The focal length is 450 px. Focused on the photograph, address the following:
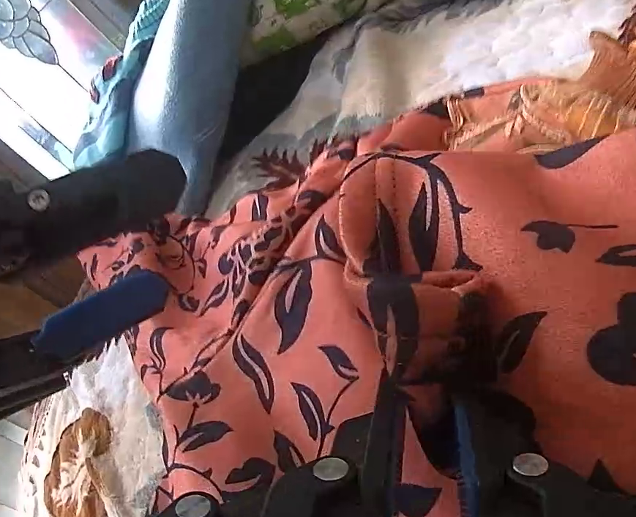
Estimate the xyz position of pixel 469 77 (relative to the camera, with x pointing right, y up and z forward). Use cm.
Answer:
(8.9, 11.3, 25.2)

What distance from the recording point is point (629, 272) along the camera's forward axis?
95mm

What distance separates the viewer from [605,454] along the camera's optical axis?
8.6cm

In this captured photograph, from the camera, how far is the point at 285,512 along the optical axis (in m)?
0.07

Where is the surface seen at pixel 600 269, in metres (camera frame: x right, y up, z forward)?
(0.071, -0.003, 0.099)

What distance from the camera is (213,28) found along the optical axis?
0.34m

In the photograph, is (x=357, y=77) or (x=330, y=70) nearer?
(x=357, y=77)

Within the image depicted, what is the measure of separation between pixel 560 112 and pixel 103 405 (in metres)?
0.36

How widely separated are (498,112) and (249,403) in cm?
17.8

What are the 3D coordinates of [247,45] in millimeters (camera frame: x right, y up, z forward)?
(-70, 186, 368)

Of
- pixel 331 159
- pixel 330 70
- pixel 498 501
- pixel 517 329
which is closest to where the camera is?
pixel 498 501

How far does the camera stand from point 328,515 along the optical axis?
0.07m

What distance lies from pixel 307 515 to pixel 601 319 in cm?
8.1

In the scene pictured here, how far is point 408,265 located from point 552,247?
4.3 cm

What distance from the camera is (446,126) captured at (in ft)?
0.71

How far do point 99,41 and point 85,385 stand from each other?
2.496ft

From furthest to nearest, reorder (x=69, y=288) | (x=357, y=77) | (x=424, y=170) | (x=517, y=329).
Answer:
1. (x=69, y=288)
2. (x=357, y=77)
3. (x=424, y=170)
4. (x=517, y=329)

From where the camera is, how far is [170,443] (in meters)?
0.18

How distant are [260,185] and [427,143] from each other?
15.3 cm

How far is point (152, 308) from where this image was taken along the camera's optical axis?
0.580 feet

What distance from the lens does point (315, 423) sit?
0.16 meters

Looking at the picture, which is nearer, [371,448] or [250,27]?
[371,448]

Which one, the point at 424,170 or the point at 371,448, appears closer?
the point at 371,448
